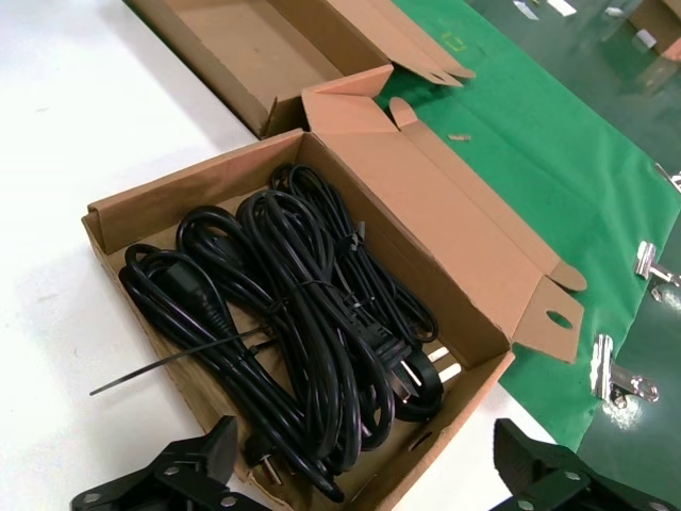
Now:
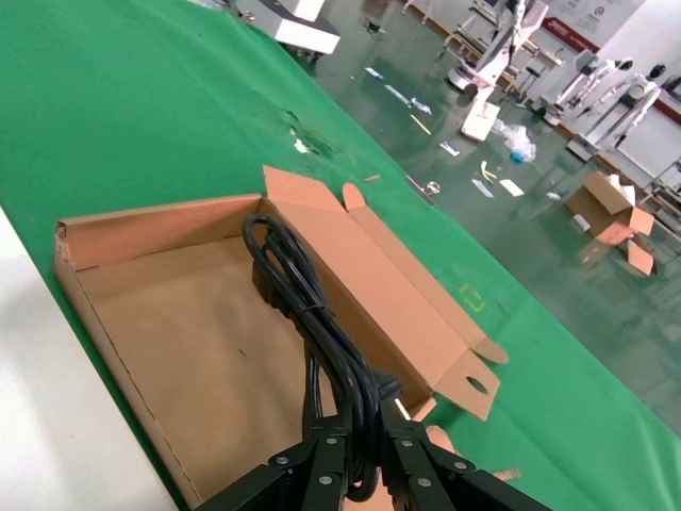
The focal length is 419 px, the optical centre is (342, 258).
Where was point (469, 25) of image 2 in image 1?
out of view
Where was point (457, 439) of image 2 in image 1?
[421, 114]
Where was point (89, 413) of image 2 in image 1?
[167, 63]
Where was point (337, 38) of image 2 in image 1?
out of view
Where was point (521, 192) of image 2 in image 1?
[573, 10]
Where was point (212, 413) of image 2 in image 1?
[241, 76]
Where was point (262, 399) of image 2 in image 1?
[274, 75]
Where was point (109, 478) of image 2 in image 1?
[185, 89]
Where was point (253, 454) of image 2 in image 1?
[270, 97]
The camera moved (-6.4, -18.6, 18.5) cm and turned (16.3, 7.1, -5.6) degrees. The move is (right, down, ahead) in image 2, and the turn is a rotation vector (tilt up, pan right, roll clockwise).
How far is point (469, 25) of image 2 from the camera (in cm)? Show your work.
In image 1: out of view, so can't triangulate
Depth: about 642.9 cm
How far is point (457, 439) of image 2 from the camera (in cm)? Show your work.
In image 1: (421, 114)
Lens distortion: small
Corrected for the turn = (421, 114) rotated by (-16.3, -7.1, 5.6) degrees = (372, 245)
Disparity in y = 245 - 439 = -194 px
Pixels from centre = 245 - 258 = -13 px
Depth = (focal length * move down - pixels from centre * move ahead) / disparity = (419 * (-18.6) - (-13) * 18.5) / (-194) = (-7793.4 - (-240.5)) / (-194) = -7552.9 / (-194) = 38.9 cm
